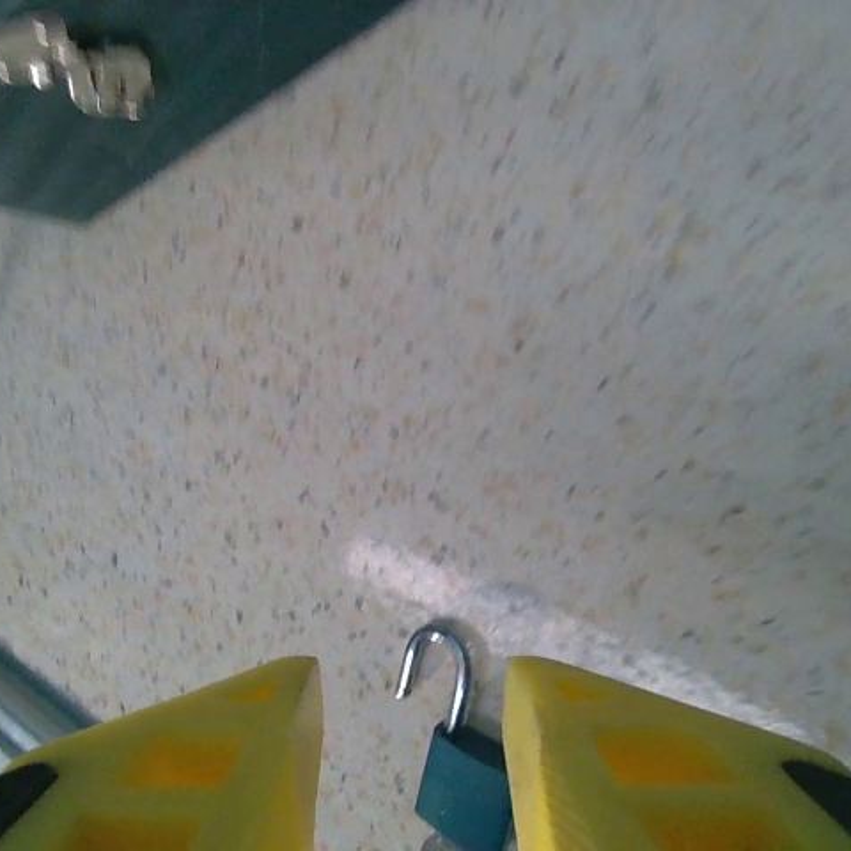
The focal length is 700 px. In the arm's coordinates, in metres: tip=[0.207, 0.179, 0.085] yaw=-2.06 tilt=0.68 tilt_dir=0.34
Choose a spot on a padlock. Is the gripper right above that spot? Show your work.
Padlock: at (463, 788)
Going straight down, the gripper lands at: (582, 577)
Error right in the picture ≈ -0.027 m
Error up in the picture ≈ -0.053 m
Picture right, in the arm's axes = (cos(yaw), sin(yaw)) = (cos(-2.06), sin(-2.06)) = (-0.470, -0.883)
Picture up, in the arm's axes = (-sin(yaw), cos(yaw)) = (0.883, -0.470)
Move = error right * picture right + error up * picture up = -0.027 * (-0.470, -0.883) + (-0.053) * (0.883, -0.470) = (-0.034, 0.049) m
Target = tip + move = (0.207, 0.179) + (-0.034, 0.049) = (0.173, 0.228) m
Length of the move = sqrt((-0.034)^2 + 0.049^2) = 0.060 m
Lined up (within 0.02 m)? 0.060 >= 0.02, so no
